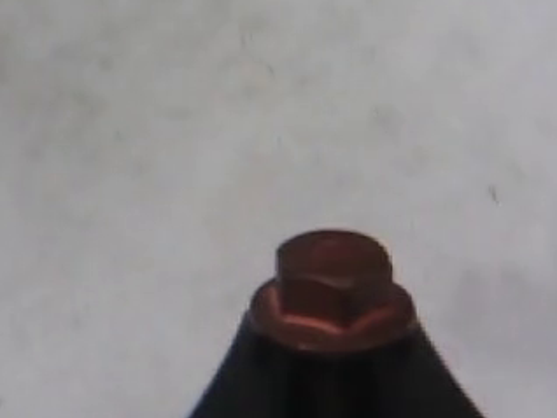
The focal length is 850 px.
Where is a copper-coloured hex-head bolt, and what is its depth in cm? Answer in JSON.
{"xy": [331, 301], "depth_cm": 9.5}
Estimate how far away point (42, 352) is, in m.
0.253
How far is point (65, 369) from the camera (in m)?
0.252
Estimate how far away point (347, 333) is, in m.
0.095
